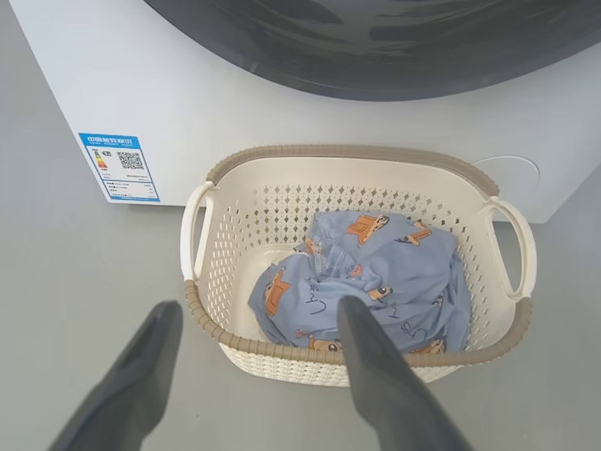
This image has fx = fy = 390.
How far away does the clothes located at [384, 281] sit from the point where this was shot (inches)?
About 13.7 in
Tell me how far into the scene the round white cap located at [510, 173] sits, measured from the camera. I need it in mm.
About 442 mm
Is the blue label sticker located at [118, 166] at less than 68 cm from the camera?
Yes
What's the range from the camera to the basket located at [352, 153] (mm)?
About 406 mm
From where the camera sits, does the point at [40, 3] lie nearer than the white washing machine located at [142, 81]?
Yes
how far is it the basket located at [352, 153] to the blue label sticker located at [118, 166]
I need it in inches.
About 10.1 in
